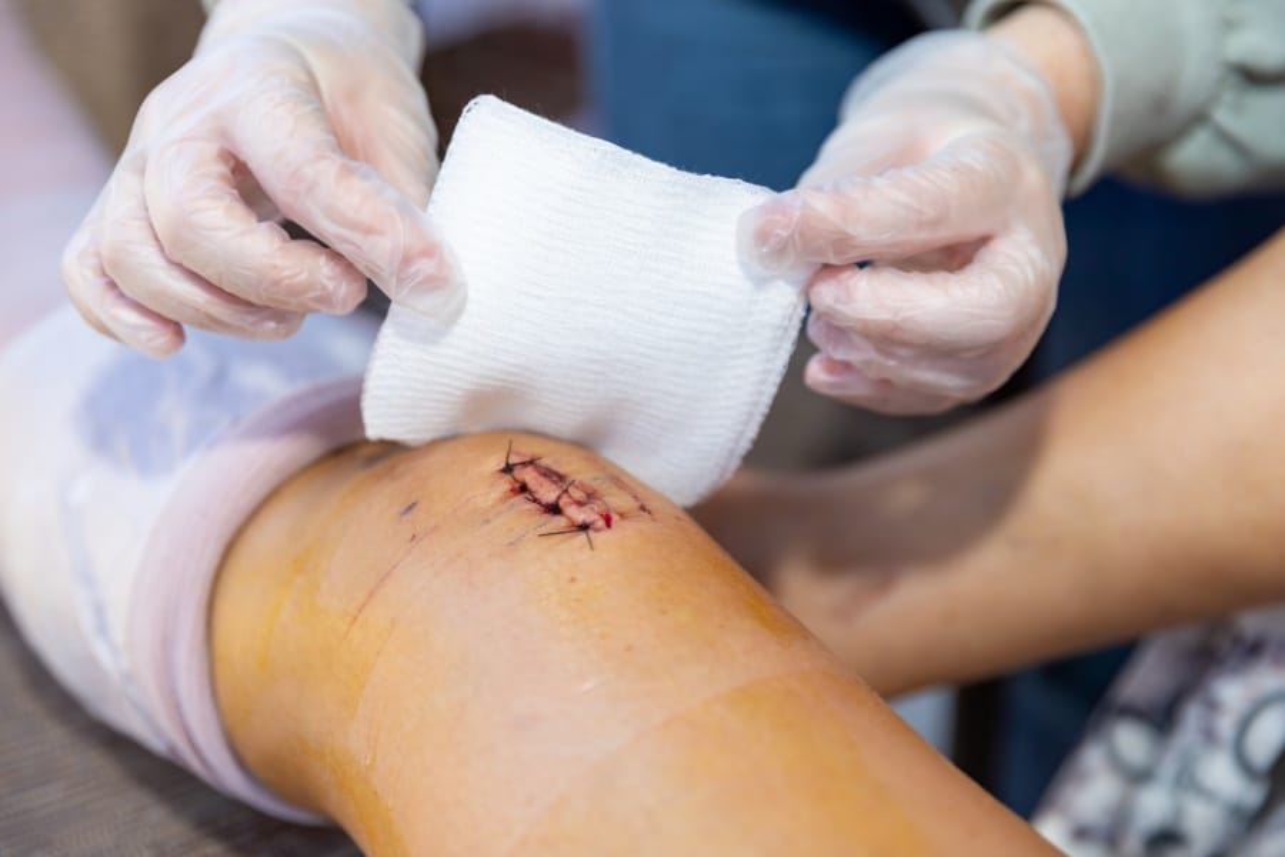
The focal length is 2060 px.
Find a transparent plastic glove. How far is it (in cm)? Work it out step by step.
Pixel: (927, 226)
Endpoints: (875, 409), (981, 37)
Span in pixels = sqrt((981 - 875)^2 + (409 - 37)^2) = 387 px
Actual span: about 10.0 cm
Distance from the camera = focal length * actual span / span in pixels = 2060 * 10.0 / 387 = 53.2 cm
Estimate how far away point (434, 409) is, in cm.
50.0
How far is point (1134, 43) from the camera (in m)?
0.64
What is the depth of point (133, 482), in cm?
55.3
